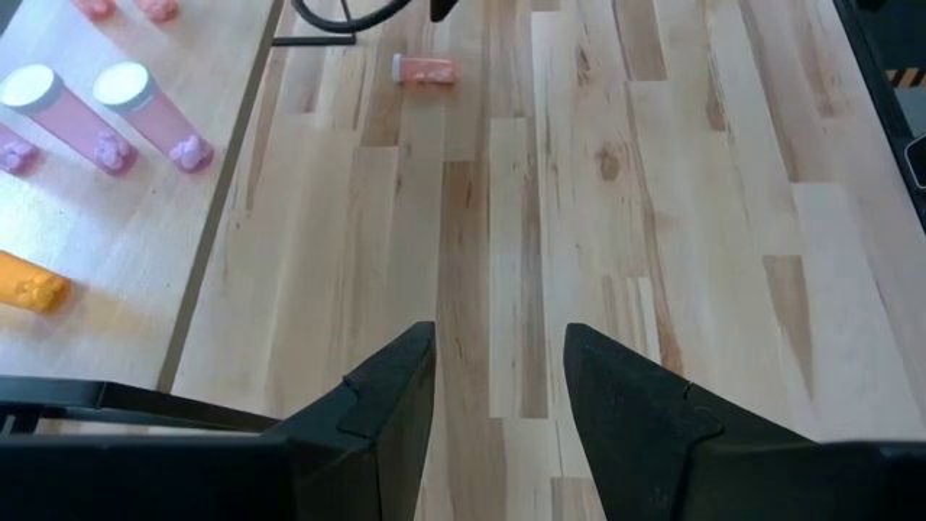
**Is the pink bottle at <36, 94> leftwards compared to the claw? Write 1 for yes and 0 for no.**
1

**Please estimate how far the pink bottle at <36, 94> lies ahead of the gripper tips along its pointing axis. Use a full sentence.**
Only counting the approach direction, the pink bottle at <36, 94> is forward of the fingertip plane by 24.1 cm.

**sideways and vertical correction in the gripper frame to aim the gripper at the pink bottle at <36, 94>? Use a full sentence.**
It's 30.5 cm left and 5.6 cm up in the gripper's frame.

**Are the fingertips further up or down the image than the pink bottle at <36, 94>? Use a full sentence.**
The fingertips are further down in the image.

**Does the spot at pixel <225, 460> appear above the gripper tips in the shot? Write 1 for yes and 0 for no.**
0.

